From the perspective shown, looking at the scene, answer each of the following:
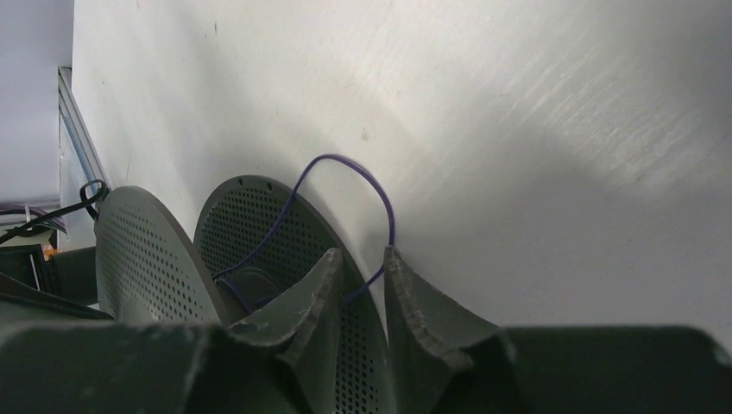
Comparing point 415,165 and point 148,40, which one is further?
point 148,40

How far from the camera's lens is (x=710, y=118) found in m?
0.083

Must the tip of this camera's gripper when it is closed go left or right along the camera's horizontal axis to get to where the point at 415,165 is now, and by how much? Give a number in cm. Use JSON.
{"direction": "right", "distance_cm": 2.1}

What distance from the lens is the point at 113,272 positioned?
20.4cm

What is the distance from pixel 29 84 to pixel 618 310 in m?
0.705

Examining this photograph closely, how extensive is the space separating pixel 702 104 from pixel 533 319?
0.236 ft

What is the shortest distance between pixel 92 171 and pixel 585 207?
542mm

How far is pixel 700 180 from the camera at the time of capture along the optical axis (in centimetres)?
8.6

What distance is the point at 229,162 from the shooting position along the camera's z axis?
232 millimetres

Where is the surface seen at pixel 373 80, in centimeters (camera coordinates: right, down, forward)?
(0.4, -5.0, 14.6)

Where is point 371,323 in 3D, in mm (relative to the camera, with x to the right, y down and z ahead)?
(4, 51, 162)

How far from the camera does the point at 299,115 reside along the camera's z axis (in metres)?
0.180

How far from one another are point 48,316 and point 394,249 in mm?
179

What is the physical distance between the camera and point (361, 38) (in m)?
0.147

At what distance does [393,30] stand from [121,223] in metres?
0.154

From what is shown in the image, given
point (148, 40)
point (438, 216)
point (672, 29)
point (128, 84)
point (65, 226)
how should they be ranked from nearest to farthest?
point (672, 29) < point (438, 216) < point (148, 40) < point (128, 84) < point (65, 226)

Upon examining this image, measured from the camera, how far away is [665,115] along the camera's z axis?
89mm

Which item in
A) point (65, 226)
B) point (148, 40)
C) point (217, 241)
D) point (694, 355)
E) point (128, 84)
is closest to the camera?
point (694, 355)

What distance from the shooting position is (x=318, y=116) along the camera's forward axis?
0.171m

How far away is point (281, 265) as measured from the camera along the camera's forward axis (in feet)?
0.665

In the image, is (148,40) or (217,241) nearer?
(217,241)

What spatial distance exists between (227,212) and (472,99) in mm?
173

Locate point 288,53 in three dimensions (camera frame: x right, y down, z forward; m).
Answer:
(-0.035, -0.073, 0.178)

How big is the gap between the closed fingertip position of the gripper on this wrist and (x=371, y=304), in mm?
29

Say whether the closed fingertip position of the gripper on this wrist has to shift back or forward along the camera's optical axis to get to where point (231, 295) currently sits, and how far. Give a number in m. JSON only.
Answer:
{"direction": "forward", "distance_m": 0.070}

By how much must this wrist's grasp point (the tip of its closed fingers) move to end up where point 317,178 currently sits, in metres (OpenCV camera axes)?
(-0.020, -0.031, 0.028)

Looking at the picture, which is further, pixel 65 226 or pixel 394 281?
pixel 65 226
